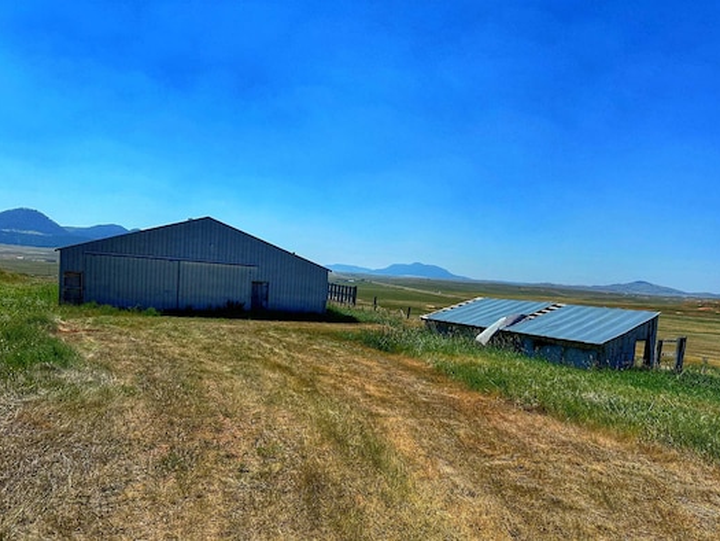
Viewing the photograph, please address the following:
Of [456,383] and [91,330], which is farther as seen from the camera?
[91,330]

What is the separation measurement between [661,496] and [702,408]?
4780 millimetres

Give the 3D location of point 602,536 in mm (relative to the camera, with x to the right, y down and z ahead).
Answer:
(2155, 2357, 4253)

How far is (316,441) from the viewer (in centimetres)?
638

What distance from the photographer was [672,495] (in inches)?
202

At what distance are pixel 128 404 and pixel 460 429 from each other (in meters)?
4.92

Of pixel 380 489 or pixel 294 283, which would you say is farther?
pixel 294 283

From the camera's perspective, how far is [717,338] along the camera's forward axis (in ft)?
121

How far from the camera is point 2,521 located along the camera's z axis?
413cm

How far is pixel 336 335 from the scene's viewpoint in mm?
17162

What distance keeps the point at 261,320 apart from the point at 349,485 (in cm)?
1796

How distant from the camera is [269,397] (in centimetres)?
844

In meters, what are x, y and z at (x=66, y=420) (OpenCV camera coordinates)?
(-3.74, 1.92, 6.50)

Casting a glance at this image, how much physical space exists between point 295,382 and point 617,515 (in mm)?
6282

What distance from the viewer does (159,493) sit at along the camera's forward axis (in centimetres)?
479

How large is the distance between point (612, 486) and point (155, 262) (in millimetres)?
21708

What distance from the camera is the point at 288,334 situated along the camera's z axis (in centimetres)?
1721

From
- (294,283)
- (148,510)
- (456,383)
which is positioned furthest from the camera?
(294,283)

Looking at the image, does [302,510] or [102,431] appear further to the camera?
[102,431]

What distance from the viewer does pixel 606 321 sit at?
15730mm

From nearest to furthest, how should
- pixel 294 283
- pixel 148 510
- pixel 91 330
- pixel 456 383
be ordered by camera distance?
pixel 148 510 < pixel 456 383 < pixel 91 330 < pixel 294 283

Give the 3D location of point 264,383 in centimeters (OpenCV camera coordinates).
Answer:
(-181, 215, 945)

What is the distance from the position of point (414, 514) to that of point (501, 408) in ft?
14.1
